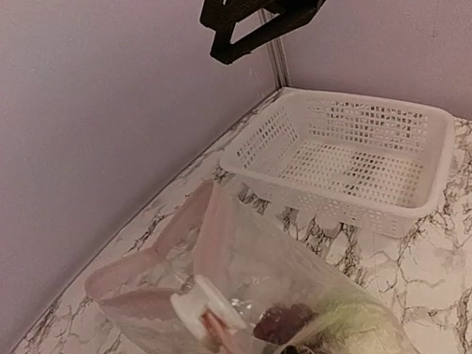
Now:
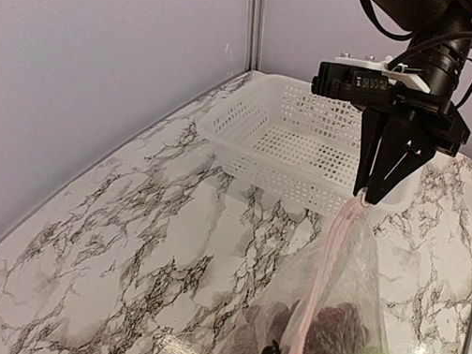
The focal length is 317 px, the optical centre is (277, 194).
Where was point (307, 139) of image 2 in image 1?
[340, 148]
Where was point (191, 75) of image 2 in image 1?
[220, 107]
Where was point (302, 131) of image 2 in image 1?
[334, 141]
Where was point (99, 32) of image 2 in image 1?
[117, 90]
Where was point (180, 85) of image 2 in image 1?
[211, 119]
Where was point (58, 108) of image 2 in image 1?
[96, 165]
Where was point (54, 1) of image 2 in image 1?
[67, 74]
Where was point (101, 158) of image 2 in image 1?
[147, 202]
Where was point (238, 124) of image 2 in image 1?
[265, 148]
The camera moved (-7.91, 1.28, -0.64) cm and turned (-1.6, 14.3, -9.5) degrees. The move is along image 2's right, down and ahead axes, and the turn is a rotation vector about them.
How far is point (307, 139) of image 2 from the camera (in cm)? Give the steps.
In image 1: (340, 148)
Lens distortion: small
With the camera's turn undone = (340, 148) rotated by (1.6, -14.3, 9.5) degrees = (268, 144)
Shift in x = 268 - 307 = -39 px
Pixels from centre = 268 - 277 = -9 px
Depth = (focal length · move right - pixels from centre · move ahead) / shift = (317 · (-7.91) - (-9) · (-0.64)) / (-39) = (-2507.47 - 5.76) / (-39) = -2513.23 / (-39) = 64.4 cm
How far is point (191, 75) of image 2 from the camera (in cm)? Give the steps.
In image 1: (220, 107)
Lens distortion: too large to triangulate
Depth by eye ≈ 72.0 cm
